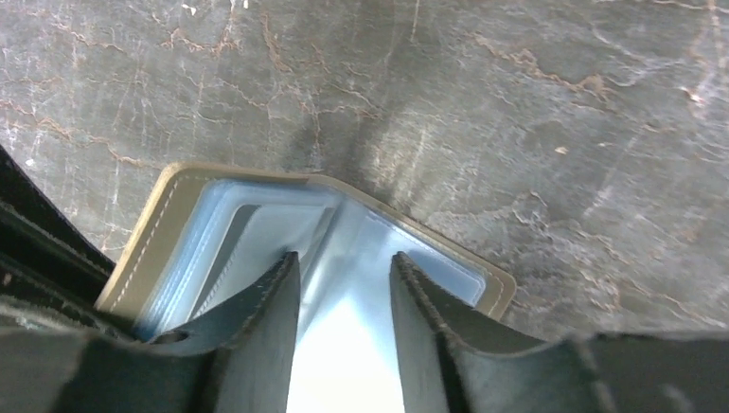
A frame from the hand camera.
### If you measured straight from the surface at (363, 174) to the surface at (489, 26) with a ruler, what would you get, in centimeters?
7.0 cm

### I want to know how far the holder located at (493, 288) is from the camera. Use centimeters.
14.8 cm

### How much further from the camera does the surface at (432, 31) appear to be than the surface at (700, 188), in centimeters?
2.8 cm

